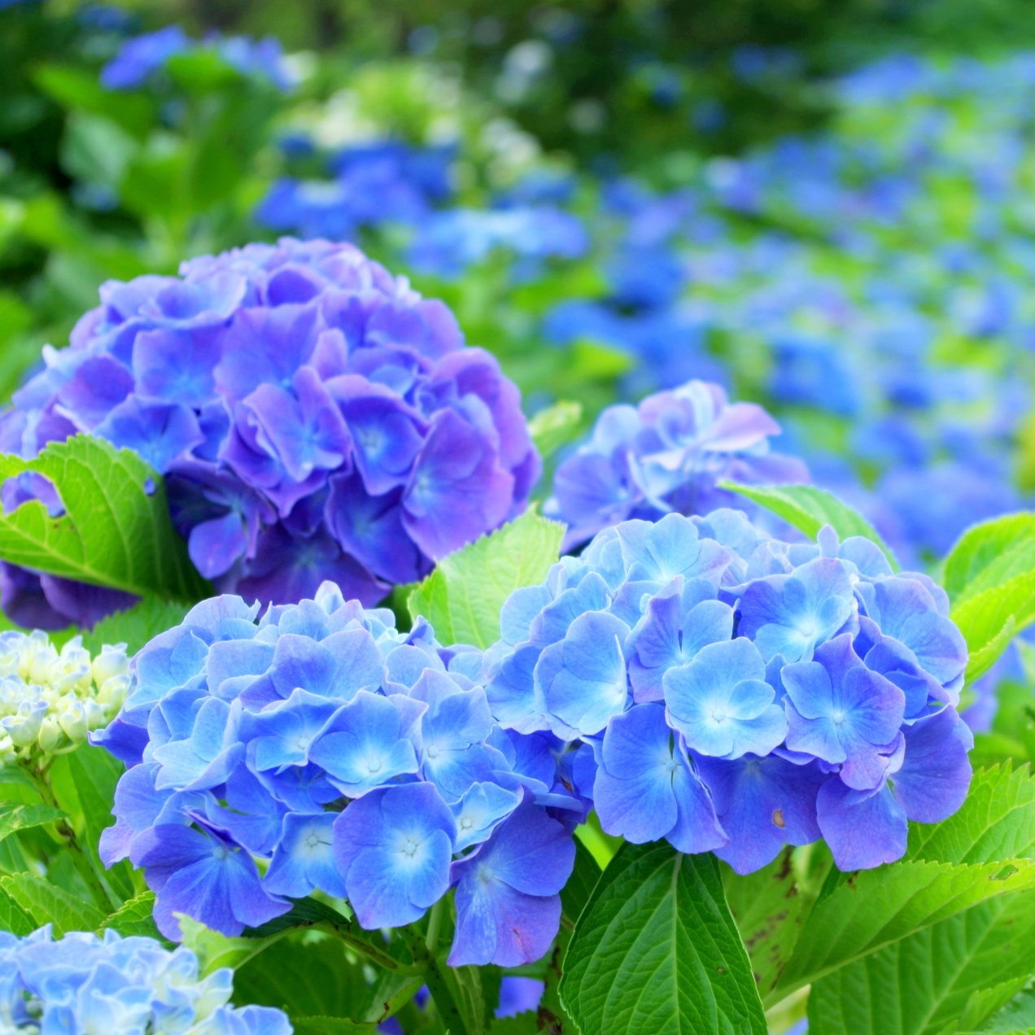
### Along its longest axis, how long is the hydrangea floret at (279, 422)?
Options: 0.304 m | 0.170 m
0.170 m

